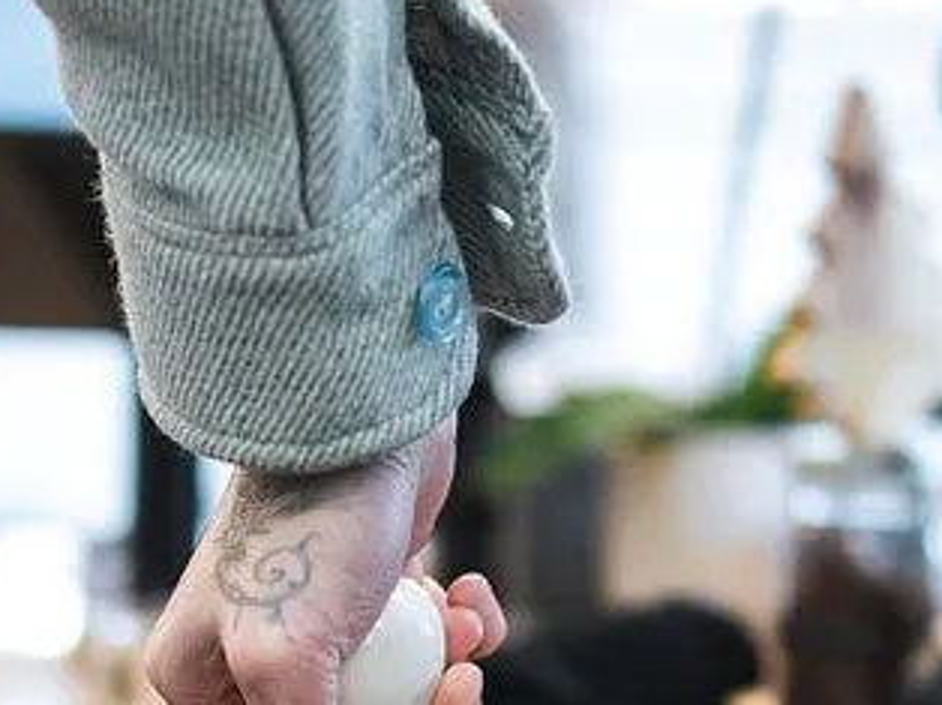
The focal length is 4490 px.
**The dark cloth seen at (619, 703) from the sweater cuff seen at (301, 328), distance in mm? Answer in a sentence.**
The straight-line distance between the dark cloth seen at (619, 703) and the sweater cuff seen at (301, 328) is 777 millimetres.

**What's the depth to the sweater cuff in mm? Answer in a sentence.**
From the viewpoint of this photo, the sweater cuff is 1124 millimetres away.

**How far away does the surface at (316, 10) sit from the point where this was shot in mm? Answer in a sentence.**
Along the camera's viewing axis, the surface at (316, 10) is 1105 millimetres out.

**Compute the norm of the vector from the surface at (163, 136) to the surface at (316, 10). [mm] Answer in a sentence.**
The Euclidean distance from the surface at (163, 136) to the surface at (316, 10) measures 51 millimetres.

**Which is nearest the camera out of the surface at (289, 487) and the dark cloth seen at (619, 703)? Answer in a sentence.**
From the camera's viewpoint, the closer of the surface at (289, 487) and the dark cloth seen at (619, 703) is the surface at (289, 487).

**please estimate depth for the surface at (82, 61)
[mm] Answer in a sentence.**
In camera coordinates, the surface at (82, 61) has a depth of 1134 millimetres.

**the depth at the surface at (163, 136) in mm? Answer in a sentence.**
The z-distance from the camera to the surface at (163, 136) is 1122 millimetres.

**What is the true 3D distance from the surface at (82, 61) to the surface at (289, 487) in mm? Answer in a sentence.**
The distance of the surface at (82, 61) from the surface at (289, 487) is about 119 millimetres.

